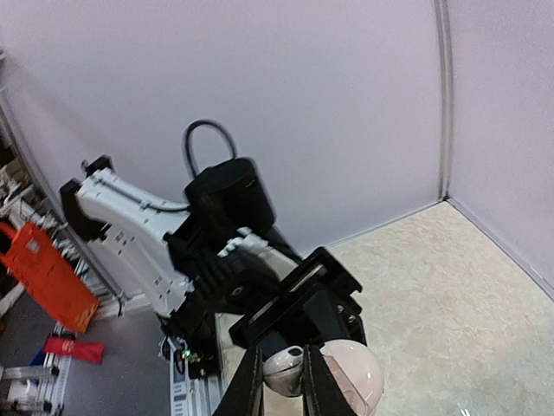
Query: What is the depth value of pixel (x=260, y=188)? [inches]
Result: The depth is 9.7in.
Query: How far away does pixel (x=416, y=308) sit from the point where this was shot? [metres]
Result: It's 0.545m away.
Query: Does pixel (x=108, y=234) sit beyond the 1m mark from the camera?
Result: no
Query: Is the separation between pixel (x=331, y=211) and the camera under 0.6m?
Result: no
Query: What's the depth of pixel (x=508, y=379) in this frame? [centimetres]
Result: That's 35.3cm.
